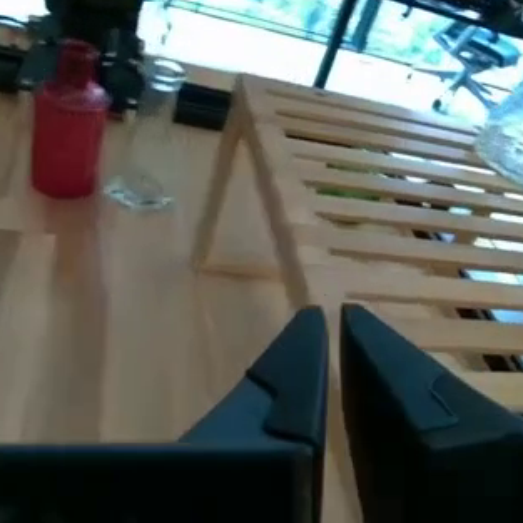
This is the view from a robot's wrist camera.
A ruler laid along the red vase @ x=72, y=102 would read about 5.2 inches.
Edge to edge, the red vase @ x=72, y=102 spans 2.2 inches.
